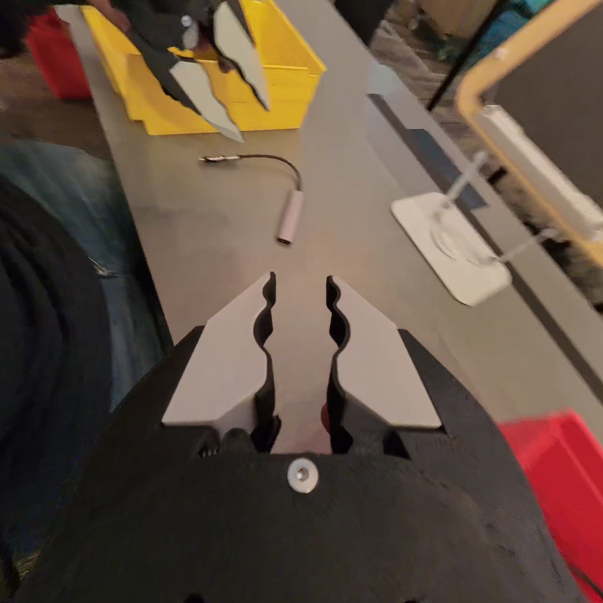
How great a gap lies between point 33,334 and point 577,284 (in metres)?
2.774

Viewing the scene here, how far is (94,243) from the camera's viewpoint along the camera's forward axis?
31.6 centimetres

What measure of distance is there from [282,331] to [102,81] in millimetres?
478

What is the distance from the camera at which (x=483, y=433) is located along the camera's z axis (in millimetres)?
61

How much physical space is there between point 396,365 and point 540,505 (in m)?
0.392

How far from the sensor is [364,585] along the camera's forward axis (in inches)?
1.48

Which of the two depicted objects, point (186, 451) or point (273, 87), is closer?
point (186, 451)

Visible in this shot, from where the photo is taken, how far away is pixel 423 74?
8.690 ft

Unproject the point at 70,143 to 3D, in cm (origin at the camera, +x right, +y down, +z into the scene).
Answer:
(-102.8, -70.4, 112.4)

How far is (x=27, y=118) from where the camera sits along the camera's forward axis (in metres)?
1.110

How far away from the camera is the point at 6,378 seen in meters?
0.183

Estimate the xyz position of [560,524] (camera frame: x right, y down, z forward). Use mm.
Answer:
(287, 247, 280)

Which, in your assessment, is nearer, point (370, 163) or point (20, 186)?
point (20, 186)

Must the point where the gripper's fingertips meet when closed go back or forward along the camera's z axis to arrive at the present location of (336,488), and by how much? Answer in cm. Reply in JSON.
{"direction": "back", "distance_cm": 10.5}

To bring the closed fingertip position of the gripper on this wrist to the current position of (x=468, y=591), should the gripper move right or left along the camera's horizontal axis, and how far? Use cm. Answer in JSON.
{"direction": "right", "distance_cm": 2.4}

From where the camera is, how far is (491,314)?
16.94 inches

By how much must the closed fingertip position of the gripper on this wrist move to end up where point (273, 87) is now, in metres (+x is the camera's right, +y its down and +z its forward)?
(-0.043, -0.315, 0.238)

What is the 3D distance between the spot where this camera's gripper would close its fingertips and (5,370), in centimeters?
22.6

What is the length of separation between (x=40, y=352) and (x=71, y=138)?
1447mm

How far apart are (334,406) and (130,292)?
1.103 feet

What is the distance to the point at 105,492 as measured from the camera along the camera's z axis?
0.165 ft

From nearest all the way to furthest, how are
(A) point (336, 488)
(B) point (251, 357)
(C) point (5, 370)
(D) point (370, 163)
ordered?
1. (A) point (336, 488)
2. (B) point (251, 357)
3. (C) point (5, 370)
4. (D) point (370, 163)

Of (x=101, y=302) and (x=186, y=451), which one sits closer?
(x=186, y=451)

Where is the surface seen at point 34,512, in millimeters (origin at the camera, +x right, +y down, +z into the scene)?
(-231, 182, 219)

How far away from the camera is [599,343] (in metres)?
0.482

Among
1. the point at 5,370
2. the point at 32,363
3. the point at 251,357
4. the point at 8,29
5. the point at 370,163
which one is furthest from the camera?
the point at 370,163

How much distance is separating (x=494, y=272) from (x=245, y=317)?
0.540m
